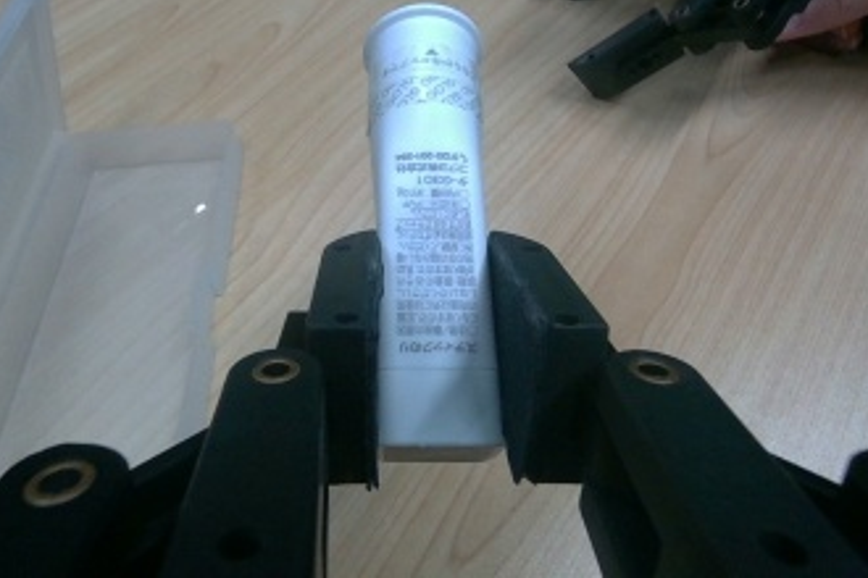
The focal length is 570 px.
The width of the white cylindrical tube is 1.9 cm.
